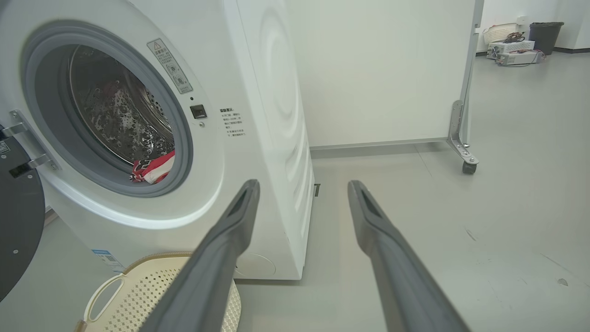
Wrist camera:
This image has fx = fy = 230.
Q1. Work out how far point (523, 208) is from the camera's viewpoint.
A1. 60.7 centimeters

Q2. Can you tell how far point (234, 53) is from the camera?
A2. 27.4 centimeters

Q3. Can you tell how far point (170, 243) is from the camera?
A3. 49.5 centimeters

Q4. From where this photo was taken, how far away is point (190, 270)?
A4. 6.0 centimeters

